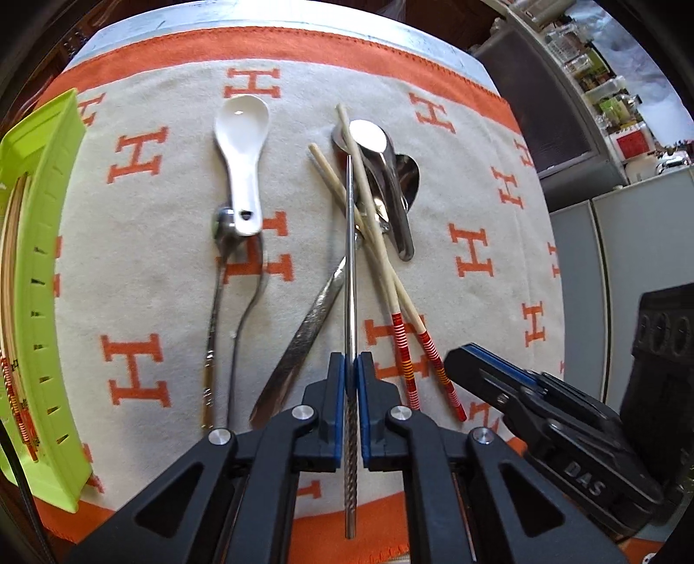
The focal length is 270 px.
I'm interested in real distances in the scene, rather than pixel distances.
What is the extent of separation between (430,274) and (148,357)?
201 mm

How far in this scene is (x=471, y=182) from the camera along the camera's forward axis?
0.723 feet

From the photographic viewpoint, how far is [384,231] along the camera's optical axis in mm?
180

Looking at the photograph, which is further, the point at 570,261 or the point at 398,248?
the point at 570,261

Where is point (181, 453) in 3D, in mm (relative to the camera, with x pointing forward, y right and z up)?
(124, -104, -101)

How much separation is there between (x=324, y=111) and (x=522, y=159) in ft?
0.892

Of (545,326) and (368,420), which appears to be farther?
(545,326)

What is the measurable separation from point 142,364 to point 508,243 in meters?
0.320

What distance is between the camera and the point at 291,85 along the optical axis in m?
0.171

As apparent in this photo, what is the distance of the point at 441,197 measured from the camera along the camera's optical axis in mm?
205

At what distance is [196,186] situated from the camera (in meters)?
0.143

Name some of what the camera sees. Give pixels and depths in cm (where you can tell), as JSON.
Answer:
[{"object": "steel chopstick", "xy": [349, 260]}, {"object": "flat metal handle", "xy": [304, 330], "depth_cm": 15.8}, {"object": "lime green tray", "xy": [48, 260]}, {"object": "white ceramic spoon", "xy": [243, 152], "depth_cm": 15.1}]

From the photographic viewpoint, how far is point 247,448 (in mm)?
67

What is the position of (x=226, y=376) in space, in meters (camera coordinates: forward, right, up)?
(0.141, -0.070, -0.048)

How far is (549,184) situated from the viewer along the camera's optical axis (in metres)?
0.498

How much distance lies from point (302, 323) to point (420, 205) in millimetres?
128

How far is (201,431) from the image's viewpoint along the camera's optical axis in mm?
131

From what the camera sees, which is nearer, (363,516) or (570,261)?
(363,516)
